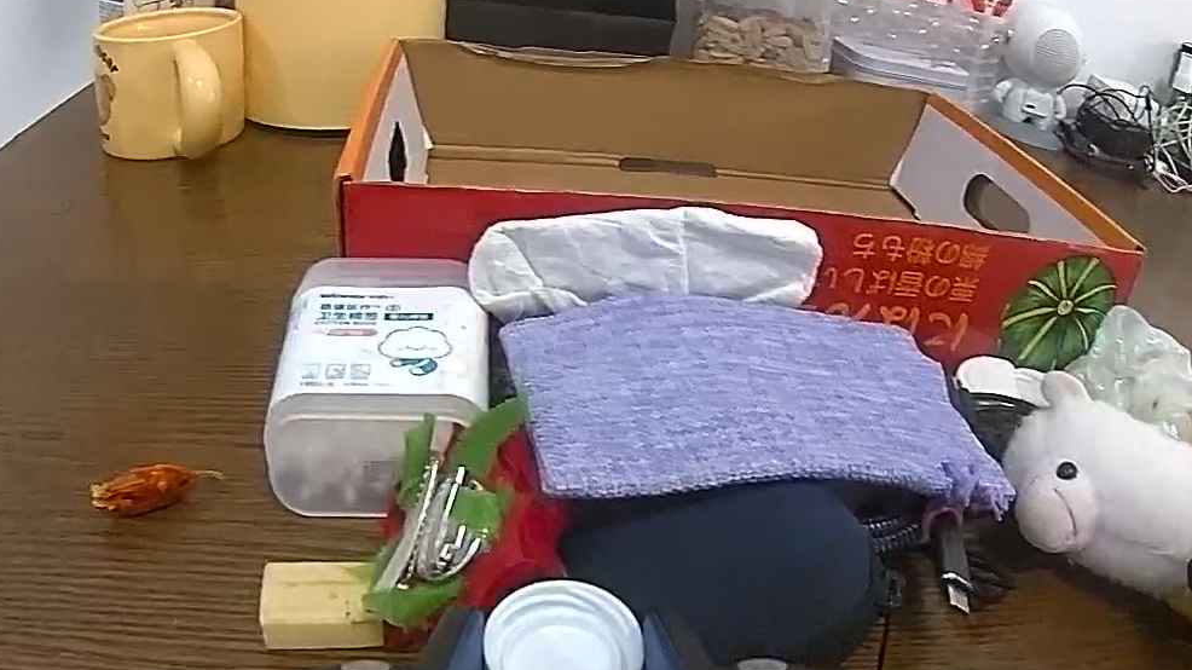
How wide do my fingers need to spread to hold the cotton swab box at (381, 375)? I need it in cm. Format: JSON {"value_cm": 6.2}
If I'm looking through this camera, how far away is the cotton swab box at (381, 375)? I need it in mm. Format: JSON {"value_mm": 247}
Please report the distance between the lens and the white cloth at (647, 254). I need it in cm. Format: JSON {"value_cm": 28.0}
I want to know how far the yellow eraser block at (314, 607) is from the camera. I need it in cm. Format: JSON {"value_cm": 21.5}
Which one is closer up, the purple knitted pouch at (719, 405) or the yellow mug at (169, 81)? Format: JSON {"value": "purple knitted pouch"}
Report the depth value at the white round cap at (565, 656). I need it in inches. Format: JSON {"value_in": 5.7}
